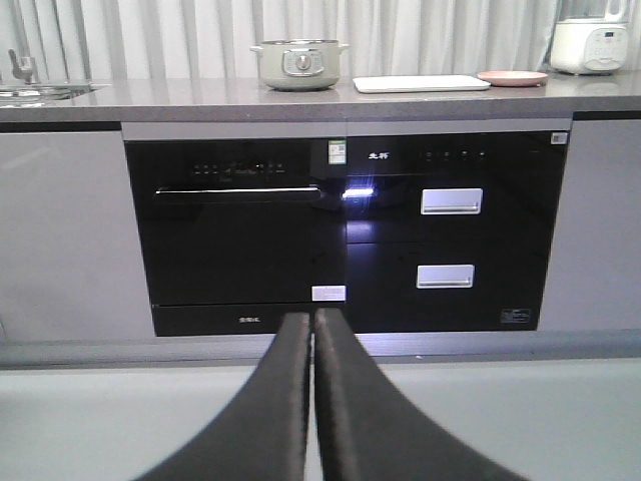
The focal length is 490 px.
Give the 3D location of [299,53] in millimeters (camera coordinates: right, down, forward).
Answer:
(-25, -472, 1410)

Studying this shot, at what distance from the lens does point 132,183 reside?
134.7 cm

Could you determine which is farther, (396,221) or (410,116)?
(396,221)

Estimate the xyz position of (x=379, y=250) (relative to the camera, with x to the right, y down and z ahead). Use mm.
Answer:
(206, 89, 1444)

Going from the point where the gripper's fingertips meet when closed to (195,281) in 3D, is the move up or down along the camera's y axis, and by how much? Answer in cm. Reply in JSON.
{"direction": "down", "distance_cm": 15.2}

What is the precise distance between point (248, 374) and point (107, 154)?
0.767 metres

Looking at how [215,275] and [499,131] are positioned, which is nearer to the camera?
[499,131]

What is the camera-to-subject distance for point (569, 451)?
1249mm

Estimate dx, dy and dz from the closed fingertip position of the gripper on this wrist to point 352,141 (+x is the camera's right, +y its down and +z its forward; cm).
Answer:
(11.6, -23.8, 120.0)

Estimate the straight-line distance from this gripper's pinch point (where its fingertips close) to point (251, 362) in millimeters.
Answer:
1536

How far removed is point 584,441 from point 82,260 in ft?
4.714

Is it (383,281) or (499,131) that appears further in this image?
(383,281)

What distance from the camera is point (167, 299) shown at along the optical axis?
58.44 inches

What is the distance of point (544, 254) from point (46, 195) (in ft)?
4.636

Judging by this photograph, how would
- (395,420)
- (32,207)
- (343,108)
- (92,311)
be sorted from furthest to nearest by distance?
(92,311) → (32,207) → (343,108) → (395,420)

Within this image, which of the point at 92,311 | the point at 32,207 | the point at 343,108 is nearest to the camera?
the point at 343,108

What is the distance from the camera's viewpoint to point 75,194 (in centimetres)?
135.4

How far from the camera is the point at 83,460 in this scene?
1.245 m

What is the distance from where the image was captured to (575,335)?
156.1 centimetres

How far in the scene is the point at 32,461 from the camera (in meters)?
1.243

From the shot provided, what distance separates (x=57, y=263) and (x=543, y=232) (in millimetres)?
1396

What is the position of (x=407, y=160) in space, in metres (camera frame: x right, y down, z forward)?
(0.267, -0.159, 1.342)

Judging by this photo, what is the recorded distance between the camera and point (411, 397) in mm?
1448

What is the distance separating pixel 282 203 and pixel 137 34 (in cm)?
94.9

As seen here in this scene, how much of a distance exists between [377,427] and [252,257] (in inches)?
54.37

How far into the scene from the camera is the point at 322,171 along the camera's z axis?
1.351 metres

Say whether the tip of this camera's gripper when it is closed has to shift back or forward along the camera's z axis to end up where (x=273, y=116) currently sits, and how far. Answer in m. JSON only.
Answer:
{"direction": "forward", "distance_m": 1.169}
